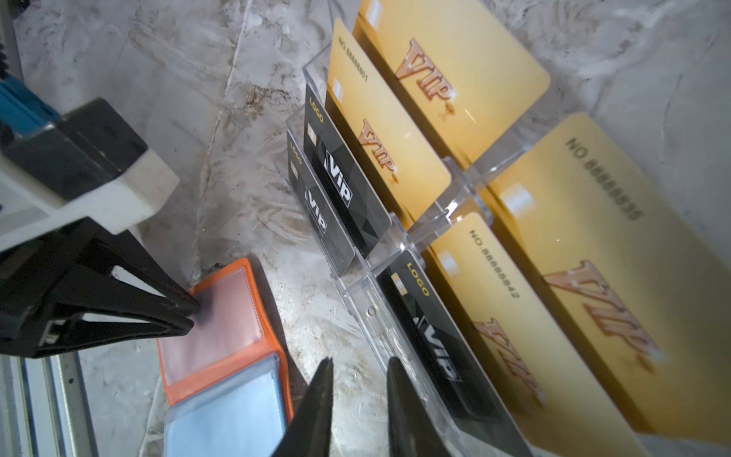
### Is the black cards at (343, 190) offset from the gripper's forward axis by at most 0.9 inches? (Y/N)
N

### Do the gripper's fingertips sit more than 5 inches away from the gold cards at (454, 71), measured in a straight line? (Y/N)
N

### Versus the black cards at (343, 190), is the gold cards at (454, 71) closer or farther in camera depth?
Closer

